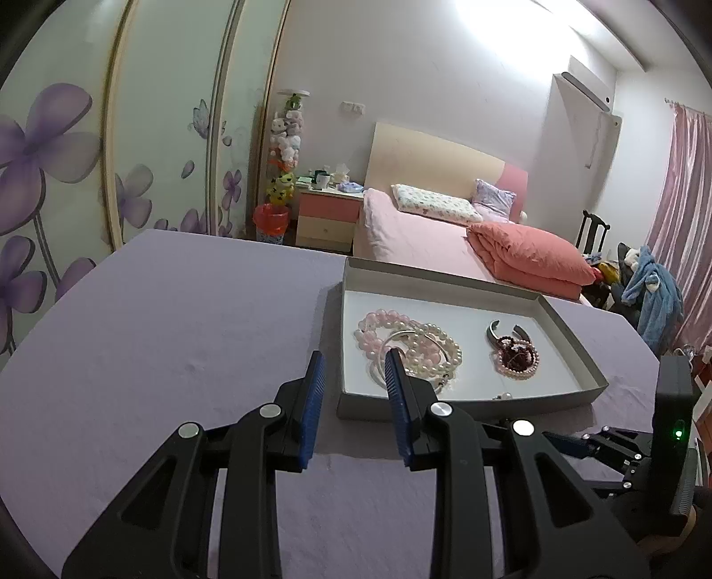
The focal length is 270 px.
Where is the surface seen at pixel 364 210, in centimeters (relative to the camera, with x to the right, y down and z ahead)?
(6.0, -53.3, 180.5)

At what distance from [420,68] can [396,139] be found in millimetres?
674

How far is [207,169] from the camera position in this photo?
118.7 cm

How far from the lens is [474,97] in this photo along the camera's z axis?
170.3cm

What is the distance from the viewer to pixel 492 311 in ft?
1.194

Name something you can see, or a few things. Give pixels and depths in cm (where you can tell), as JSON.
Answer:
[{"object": "grey tray", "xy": [574, 351], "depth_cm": 28.4}, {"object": "pink bed", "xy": [445, 235], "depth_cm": 155.4}, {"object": "silver cuff", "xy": [522, 335], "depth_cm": 31.7}, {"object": "purple table", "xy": [177, 321], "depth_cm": 23.6}, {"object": "silver bangle", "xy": [410, 343]}]

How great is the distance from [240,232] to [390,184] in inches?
48.16

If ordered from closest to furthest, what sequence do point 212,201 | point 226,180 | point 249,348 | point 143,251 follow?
point 249,348, point 143,251, point 212,201, point 226,180

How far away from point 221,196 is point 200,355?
1.507 metres

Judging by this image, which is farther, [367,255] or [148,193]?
[367,255]

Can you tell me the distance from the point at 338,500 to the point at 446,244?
1.450 metres

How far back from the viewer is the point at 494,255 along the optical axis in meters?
1.281

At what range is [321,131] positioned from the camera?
1.876 meters

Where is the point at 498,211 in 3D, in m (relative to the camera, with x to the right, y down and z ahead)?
(1.199, -0.652, 2.021)

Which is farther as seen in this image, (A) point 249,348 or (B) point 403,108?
(B) point 403,108

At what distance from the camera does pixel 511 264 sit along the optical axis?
1.153 m

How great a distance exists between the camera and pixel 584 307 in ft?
1.544

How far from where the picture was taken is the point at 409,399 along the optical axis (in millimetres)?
88
